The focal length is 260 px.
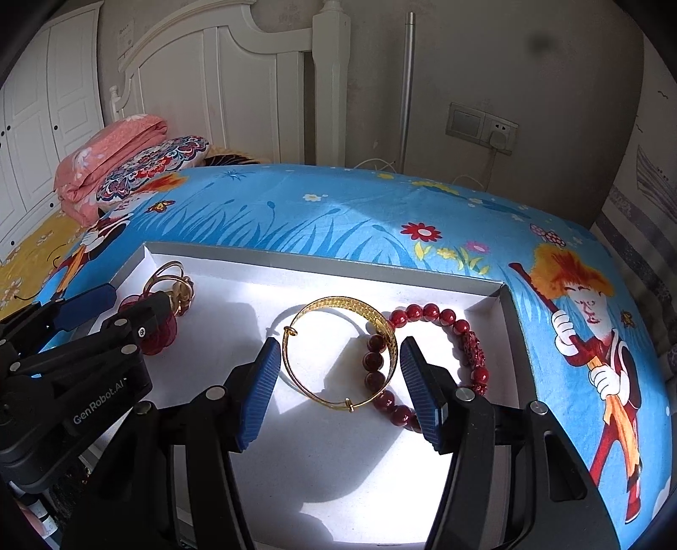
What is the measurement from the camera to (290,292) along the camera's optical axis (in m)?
0.18

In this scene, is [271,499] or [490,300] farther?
[490,300]

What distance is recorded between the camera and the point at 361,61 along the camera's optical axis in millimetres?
483

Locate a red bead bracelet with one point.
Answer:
(423, 314)

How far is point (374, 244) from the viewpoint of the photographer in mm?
230

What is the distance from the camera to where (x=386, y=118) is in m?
0.57

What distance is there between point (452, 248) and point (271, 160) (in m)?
0.70

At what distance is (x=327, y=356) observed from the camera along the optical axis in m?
0.15

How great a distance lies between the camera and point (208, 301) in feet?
0.56

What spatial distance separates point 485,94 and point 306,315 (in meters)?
0.63

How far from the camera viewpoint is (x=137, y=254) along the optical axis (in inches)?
6.83

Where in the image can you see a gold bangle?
[339,303]

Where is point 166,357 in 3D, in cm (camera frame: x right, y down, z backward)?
(-11.6, 5.2, -14.0)

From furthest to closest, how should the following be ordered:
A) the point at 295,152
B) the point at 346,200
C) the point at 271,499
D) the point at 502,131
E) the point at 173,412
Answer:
the point at 295,152 → the point at 502,131 → the point at 346,200 → the point at 271,499 → the point at 173,412

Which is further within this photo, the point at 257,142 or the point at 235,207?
the point at 257,142

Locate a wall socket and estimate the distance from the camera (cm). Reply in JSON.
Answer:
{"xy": [482, 127], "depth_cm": 47.7}

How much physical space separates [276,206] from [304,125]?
0.50m

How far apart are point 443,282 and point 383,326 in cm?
5.1

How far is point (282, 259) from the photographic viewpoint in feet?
0.56

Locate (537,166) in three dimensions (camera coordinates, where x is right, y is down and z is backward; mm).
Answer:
(486, -279, -465)
